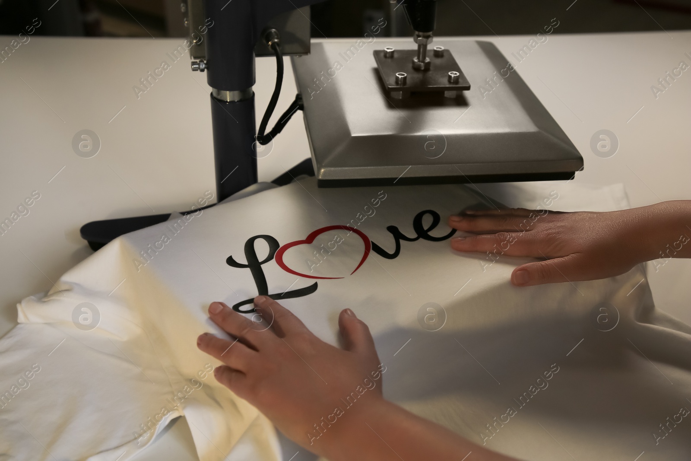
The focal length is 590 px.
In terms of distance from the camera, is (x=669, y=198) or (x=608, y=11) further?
(x=608, y=11)

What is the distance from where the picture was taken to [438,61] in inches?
36.0

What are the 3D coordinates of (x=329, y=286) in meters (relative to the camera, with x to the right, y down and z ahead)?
(-0.02, 0.07, 0.71)

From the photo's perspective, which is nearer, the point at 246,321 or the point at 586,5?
the point at 246,321

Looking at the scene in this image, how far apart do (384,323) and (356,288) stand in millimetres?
62

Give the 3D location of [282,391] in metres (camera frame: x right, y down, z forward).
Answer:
(-0.06, 0.15, 0.57)

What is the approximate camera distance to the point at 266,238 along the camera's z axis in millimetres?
768

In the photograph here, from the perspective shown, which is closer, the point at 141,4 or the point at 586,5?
the point at 141,4

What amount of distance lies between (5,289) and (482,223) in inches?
25.8

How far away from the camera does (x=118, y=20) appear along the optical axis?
87.7 inches

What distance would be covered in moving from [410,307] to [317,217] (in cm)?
20

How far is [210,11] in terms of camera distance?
755 mm

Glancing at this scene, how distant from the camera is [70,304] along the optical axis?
0.73 metres

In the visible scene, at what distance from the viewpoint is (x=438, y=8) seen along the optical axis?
9.01 ft

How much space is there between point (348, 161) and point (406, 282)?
165 mm

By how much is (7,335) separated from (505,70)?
2.64 feet

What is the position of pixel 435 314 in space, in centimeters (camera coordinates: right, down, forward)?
(11, 10, 69)

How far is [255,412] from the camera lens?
0.58 meters

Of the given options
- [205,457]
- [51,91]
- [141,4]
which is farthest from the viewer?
[141,4]

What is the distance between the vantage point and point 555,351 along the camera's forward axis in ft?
2.40

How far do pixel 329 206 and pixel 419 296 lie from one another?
208 mm

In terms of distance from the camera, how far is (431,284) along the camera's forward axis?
72cm

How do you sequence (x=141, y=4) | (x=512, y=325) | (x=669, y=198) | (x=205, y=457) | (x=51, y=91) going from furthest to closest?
(x=141, y=4) → (x=51, y=91) → (x=669, y=198) → (x=512, y=325) → (x=205, y=457)
